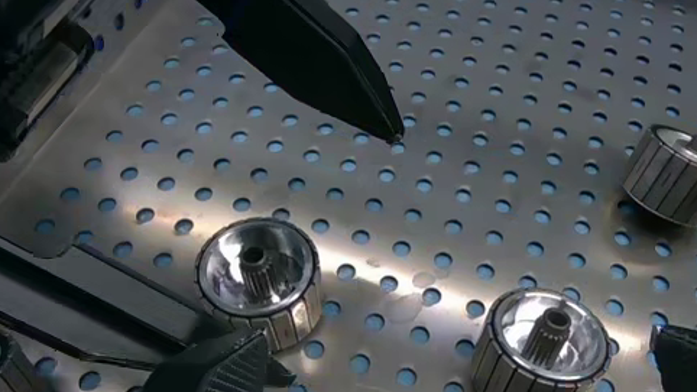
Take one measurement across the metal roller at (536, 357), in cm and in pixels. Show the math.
Actual span: about 3.5 cm
Opposite edges: (486, 323), (587, 391)
Apparent span = sqrt((587 - 486)^2 + (391 - 323)^2) = 122 px
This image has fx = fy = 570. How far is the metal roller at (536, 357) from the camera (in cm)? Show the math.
Distance from the camera = focal length * actual span / apparent span = 570 * 3.5 / 122 = 16.4 cm
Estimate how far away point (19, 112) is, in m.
0.118
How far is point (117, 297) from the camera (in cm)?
11.6
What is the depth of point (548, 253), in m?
0.224
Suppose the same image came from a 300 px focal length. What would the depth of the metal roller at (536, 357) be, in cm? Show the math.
Distance from the camera = focal length * actual span / apparent span = 300 * 3.5 / 122 = 8.6 cm
